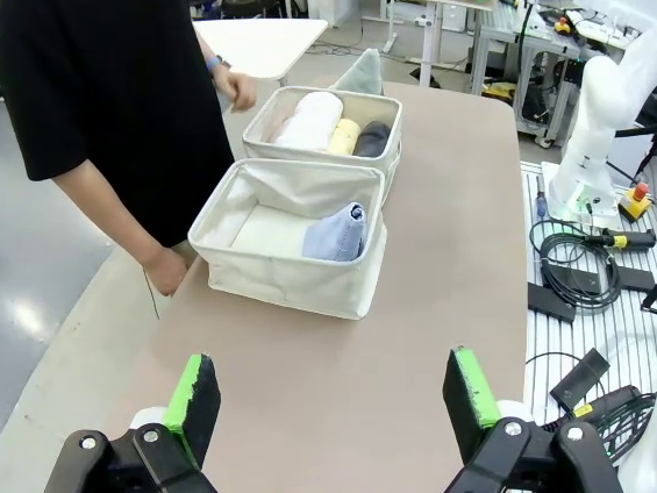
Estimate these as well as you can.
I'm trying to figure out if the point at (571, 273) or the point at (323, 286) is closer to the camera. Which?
point at (323, 286)
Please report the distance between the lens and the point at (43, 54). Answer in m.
0.500
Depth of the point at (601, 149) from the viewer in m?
0.859
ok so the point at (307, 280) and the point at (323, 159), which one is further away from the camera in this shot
point at (323, 159)
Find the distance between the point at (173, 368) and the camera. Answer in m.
0.609
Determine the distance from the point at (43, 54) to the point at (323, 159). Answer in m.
0.517
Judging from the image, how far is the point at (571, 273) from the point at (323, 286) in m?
0.622
